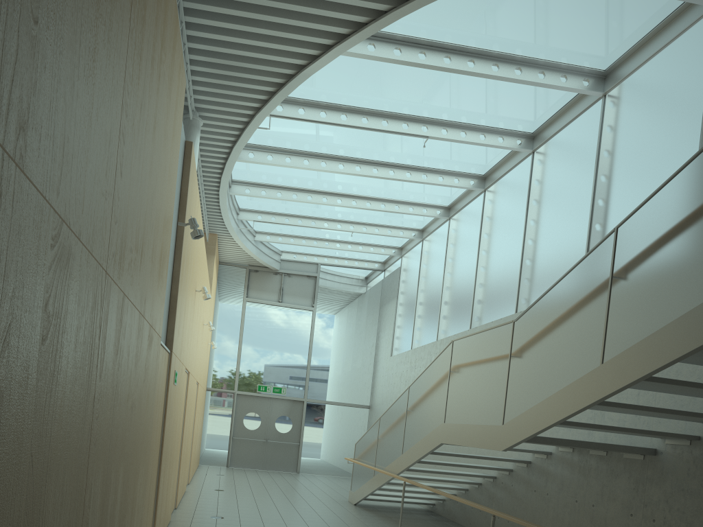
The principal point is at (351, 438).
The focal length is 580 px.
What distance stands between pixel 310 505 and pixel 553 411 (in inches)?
255

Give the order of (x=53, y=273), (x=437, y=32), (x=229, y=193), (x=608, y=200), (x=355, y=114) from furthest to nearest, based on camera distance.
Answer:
(x=229, y=193) > (x=355, y=114) > (x=608, y=200) > (x=437, y=32) > (x=53, y=273)

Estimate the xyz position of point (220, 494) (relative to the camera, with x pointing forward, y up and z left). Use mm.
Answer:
(10759, -1041, 2425)

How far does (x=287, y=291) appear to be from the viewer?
1664cm

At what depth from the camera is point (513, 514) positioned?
832 cm

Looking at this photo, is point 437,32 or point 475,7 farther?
point 437,32

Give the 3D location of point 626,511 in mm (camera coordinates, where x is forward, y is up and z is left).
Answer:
(6038, -762, -2847)

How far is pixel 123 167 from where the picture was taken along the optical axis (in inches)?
105

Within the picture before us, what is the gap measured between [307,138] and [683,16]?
5225mm

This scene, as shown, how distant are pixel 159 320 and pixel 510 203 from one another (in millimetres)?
7024

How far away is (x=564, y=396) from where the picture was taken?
4.57 m

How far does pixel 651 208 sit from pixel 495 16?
3.75 metres

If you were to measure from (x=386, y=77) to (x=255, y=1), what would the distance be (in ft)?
8.31

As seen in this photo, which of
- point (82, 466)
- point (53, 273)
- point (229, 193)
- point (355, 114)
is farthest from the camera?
point (229, 193)

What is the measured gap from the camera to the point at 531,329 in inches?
205

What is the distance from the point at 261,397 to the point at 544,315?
40.4ft

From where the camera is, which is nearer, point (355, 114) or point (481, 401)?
point (481, 401)

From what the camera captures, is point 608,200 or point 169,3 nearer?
point 169,3

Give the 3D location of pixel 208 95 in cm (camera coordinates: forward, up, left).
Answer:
(706, 415, 173)

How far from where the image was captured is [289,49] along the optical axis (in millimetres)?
6033

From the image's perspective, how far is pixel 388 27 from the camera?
6.38 metres

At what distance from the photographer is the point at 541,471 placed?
25.3ft

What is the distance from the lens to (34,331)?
170 centimetres
